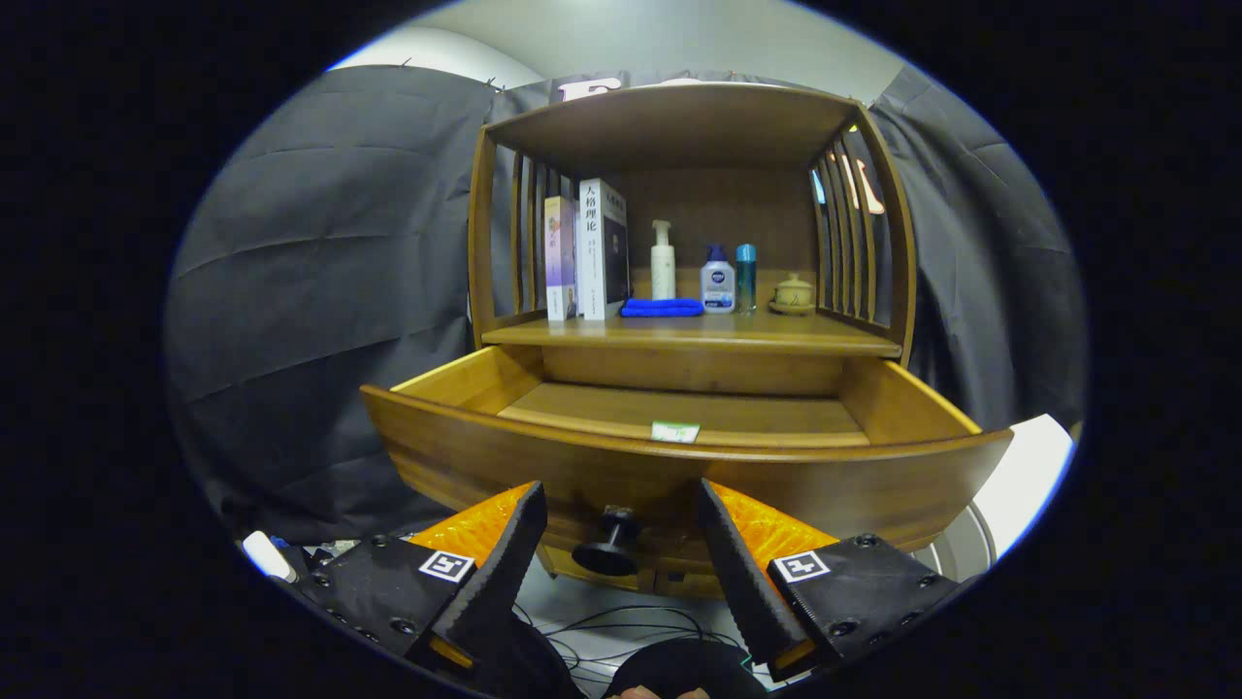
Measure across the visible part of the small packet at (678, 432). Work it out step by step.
Real span ≈ 5.1 cm
Endpoints: (651, 430), (697, 434)
Span in pixels = √((697 − 651)² + (434 − 430)²) = 46 px
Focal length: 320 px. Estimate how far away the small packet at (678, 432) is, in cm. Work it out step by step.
Depth = focal length × real span / span in pixels = 320 × 5.1 / 46 = 35.5 cm
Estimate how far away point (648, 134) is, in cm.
39.7
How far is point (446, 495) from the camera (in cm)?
22.5
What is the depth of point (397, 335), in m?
0.739
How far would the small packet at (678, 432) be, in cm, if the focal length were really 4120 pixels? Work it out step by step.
Depth = focal length × real span / span in pixels = 4120 × 5.1 / 46 = 456.8 cm
